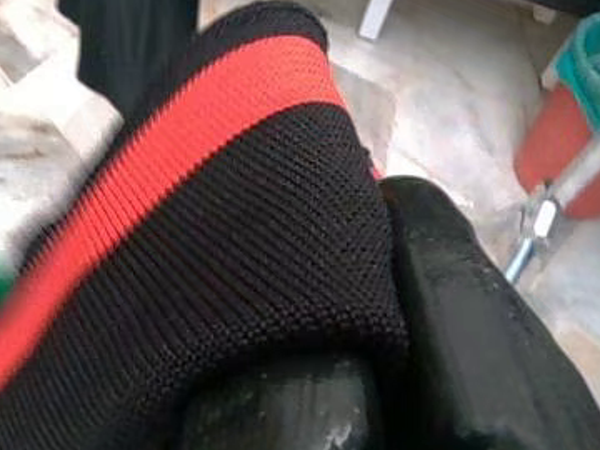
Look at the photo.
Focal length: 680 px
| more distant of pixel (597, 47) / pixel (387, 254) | Pixel (597, 47) |
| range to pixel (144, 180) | 6.8cm |
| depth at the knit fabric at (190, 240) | 6.5cm |
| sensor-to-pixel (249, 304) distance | 6.1cm |
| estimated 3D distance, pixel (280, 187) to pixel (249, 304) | 1.2cm |
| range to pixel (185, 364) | 6.2cm |
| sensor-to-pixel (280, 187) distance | 6.6cm |
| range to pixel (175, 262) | 6.5cm |
